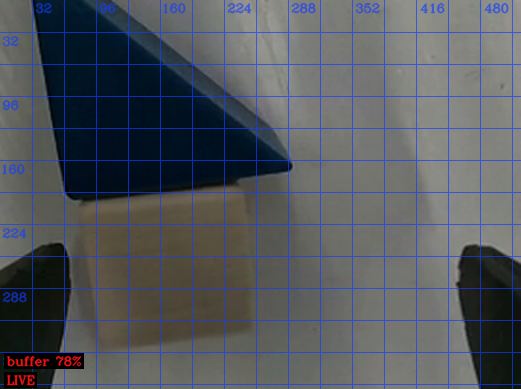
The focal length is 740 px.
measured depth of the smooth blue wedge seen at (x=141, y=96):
12.2 cm.
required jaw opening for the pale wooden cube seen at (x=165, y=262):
2.9 cm.
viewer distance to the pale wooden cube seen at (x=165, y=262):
13.1 cm.
